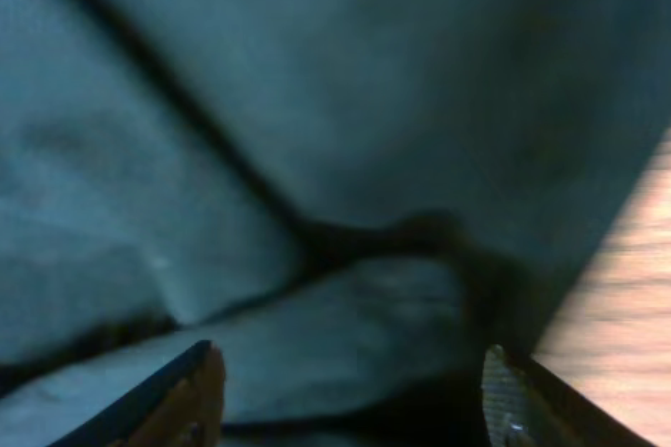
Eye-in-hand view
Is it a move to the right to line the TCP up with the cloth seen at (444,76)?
Yes.

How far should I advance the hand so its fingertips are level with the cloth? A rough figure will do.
Roughly 0.05 metres ahead of the tips.

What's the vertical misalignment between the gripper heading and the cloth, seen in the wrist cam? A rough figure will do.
The cloth is 0.05 metres up.

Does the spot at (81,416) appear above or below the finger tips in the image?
The spot at (81,416) appears below the finger tips in the image.

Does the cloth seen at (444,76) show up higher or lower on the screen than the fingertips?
In the picture, the cloth seen at (444,76) appears higher than the fingertips.

